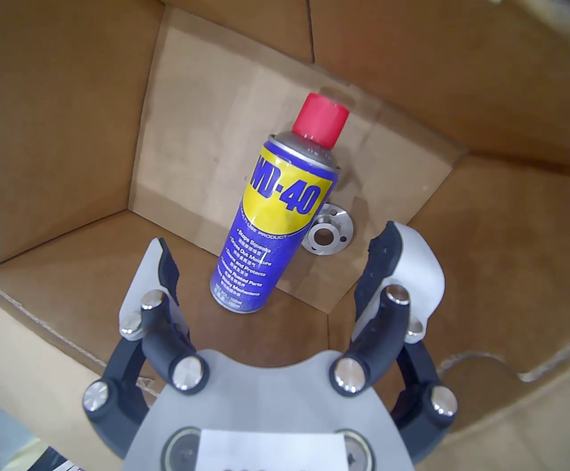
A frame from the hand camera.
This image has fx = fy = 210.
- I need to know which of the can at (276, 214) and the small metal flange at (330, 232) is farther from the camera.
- the small metal flange
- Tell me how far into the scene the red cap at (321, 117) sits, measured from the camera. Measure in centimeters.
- 14.3 cm
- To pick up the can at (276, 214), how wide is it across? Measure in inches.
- 2.3 in
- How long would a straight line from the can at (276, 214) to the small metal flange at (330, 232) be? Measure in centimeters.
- 7.2 cm
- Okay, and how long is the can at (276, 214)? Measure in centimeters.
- 19.5 cm
